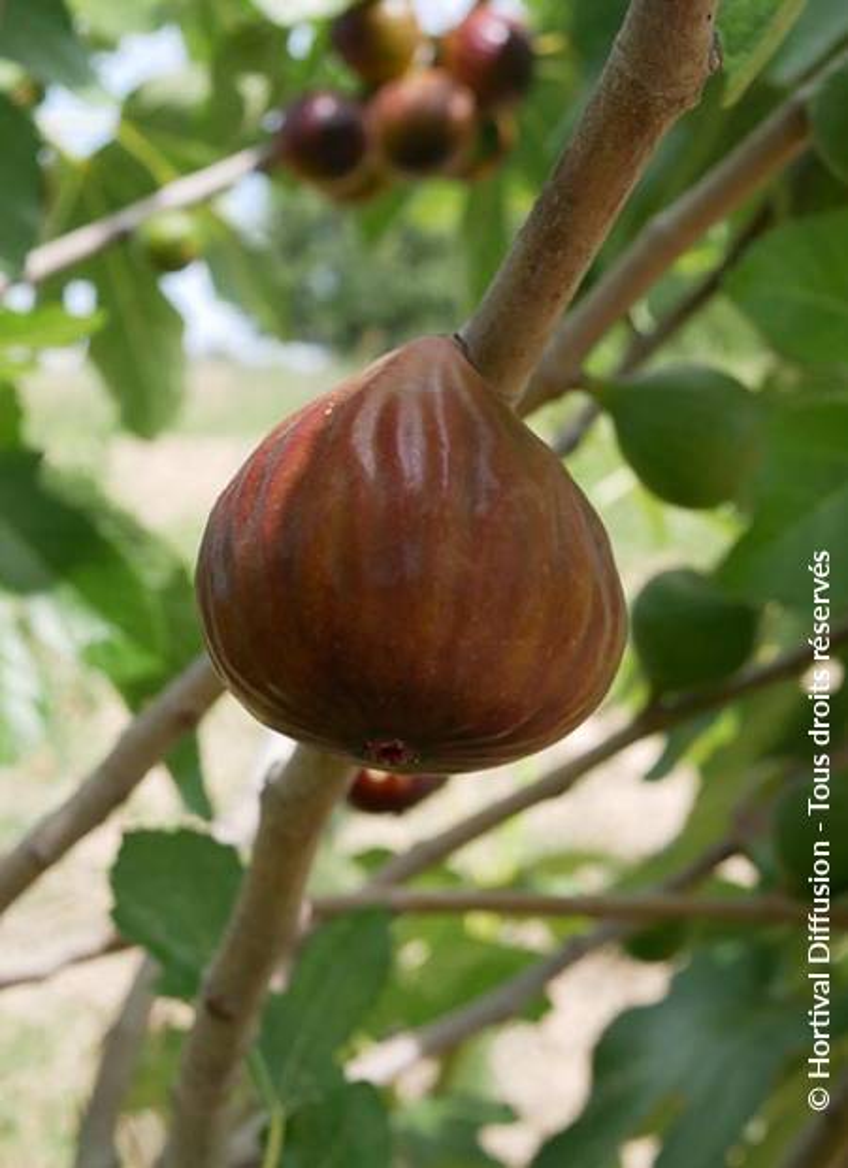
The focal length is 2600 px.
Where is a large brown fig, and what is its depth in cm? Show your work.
Pixel: (409, 575)
Endpoints: (262, 443), (575, 722)
Apparent span = √((575 − 262)² + (722 − 443)²) = 419 px
Actual span ≈ 5.4 cm
Distance from the camera = focal length × actual span ÷ apparent span = 2600 × 5.4 ÷ 419 = 33.5 cm
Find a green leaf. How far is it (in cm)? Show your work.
Pixel: (325, 1003)
Endpoints: (277, 1091), (374, 912)
Apparent span = √((374 − 277)² + (1091 − 912)²) = 204 px
Actual span ≈ 3.7 cm
Distance from the camera = focal length × actual span ÷ apparent span = 2600 × 3.7 ÷ 204 = 47.2 cm
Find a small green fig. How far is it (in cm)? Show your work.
Pixel: (686, 432)
Endpoints: (602, 385), (752, 471)
Apparent span = √((752 − 602)² + (471 − 385)²) = 173 px
Actual span ≈ 3.0 cm
Distance from the camera = focal length × actual span ÷ apparent span = 2600 × 3.0 ÷ 173 = 45.1 cm
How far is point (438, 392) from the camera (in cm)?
34.0
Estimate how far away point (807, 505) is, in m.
0.504
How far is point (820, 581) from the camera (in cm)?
50.1
